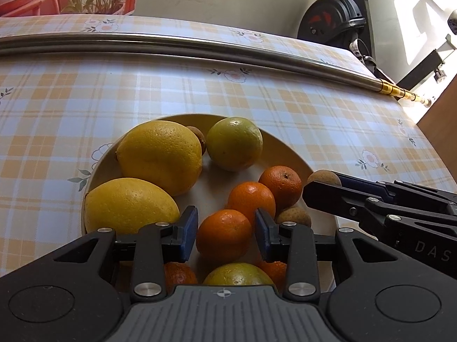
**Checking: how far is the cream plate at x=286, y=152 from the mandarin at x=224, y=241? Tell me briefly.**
Roughly 12.7 cm.

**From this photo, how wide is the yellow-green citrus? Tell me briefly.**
Close to 4.7 cm.

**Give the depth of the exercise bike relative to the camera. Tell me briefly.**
About 104.6 cm from the camera.

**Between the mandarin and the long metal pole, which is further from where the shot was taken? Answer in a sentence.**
The more distant is the long metal pole.

